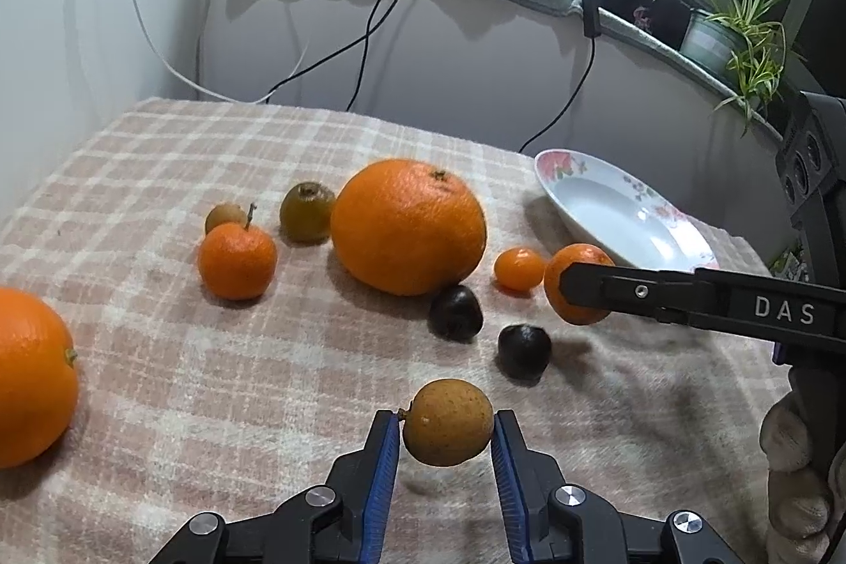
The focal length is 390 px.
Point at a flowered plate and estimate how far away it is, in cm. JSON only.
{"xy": [611, 209], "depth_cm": 32.9}
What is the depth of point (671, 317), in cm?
12.5
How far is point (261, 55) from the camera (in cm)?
38.8
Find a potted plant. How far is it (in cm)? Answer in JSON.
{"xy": [714, 45], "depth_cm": 41.6}
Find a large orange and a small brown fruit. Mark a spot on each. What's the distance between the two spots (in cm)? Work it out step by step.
Large orange: pixel (408, 226), depth ≈ 15.7 cm
Small brown fruit: pixel (447, 425), depth ≈ 10.8 cm
Offset in the image plane ≈ 7.0 cm
Depth offset = 15.7 - 10.8 = 4.9 cm
Straight-line distance = √(offset in the image plane² + depth offset²) = √(7.0² + 4.9²) = 8.5 cm
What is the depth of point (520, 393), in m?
0.172
